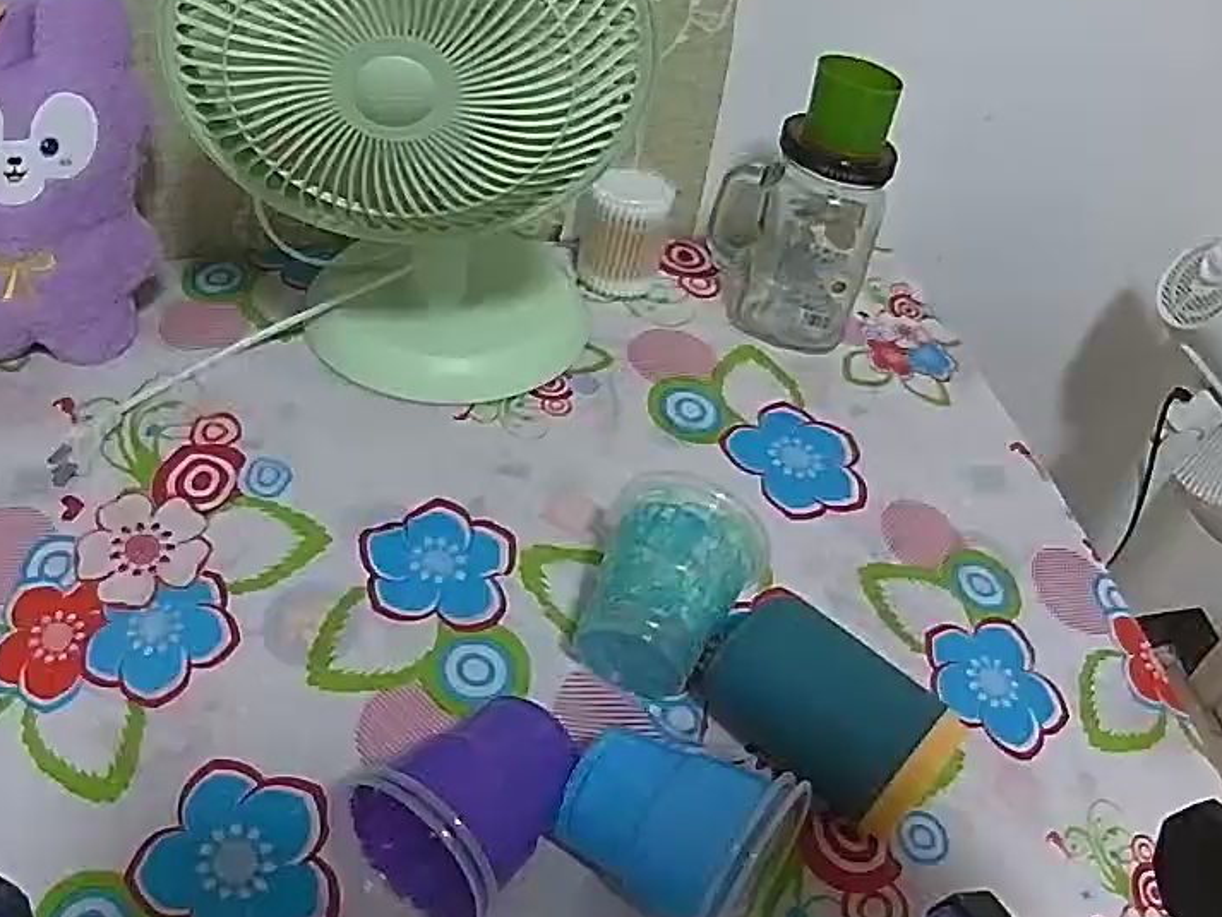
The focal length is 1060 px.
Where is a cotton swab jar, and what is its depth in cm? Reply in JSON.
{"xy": [622, 233], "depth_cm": 63.8}
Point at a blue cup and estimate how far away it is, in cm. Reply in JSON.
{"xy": [670, 816], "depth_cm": 37.3}
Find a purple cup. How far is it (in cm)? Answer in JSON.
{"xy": [465, 806], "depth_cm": 35.7}
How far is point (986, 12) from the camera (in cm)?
61.4
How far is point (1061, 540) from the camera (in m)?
0.556
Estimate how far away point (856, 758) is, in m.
0.404
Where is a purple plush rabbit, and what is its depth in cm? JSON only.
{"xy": [36, 173], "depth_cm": 52.3}
